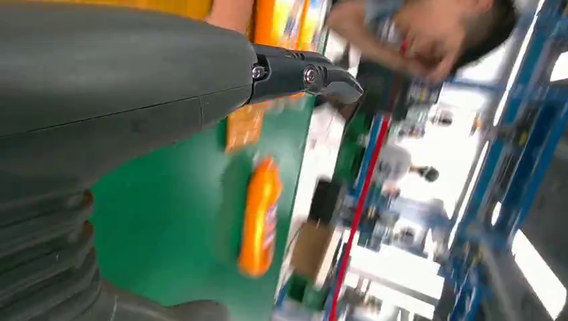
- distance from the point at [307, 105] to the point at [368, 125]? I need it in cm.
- 154.6 centimeters.
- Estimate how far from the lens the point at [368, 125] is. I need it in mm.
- 2261 millimeters.
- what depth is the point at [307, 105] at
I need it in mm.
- 829 millimeters.
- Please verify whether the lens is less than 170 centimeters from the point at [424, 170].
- No.
